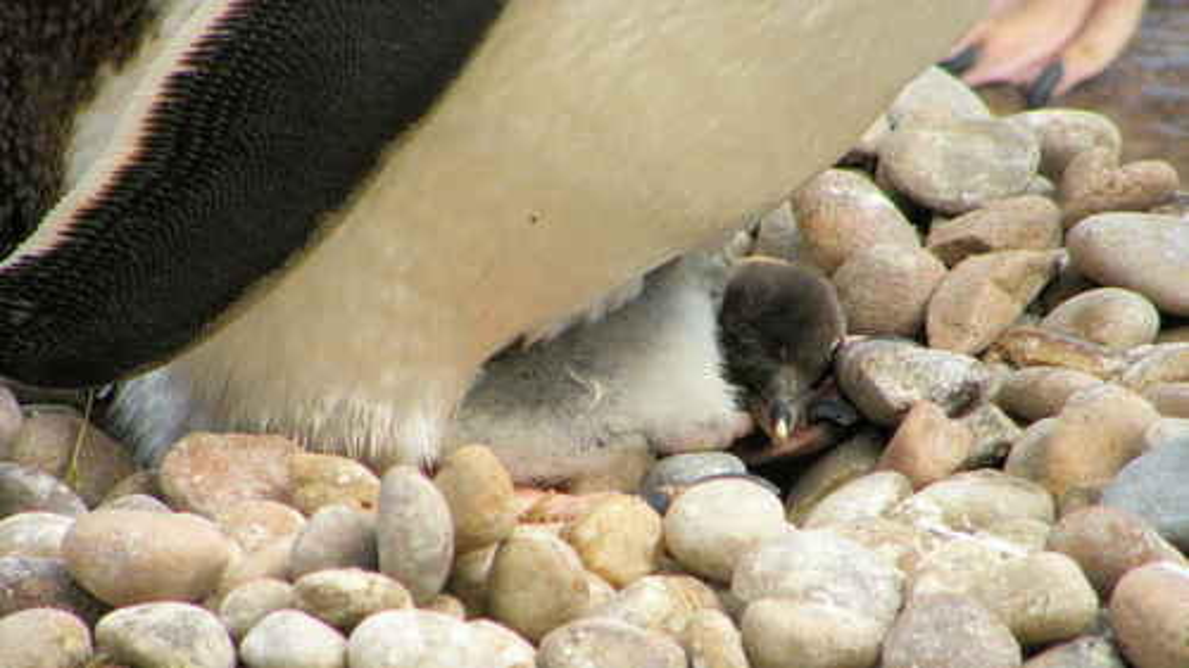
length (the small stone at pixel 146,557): 6 cm
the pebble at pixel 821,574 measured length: 6 cm
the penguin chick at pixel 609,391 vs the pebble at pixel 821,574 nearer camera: The pebble
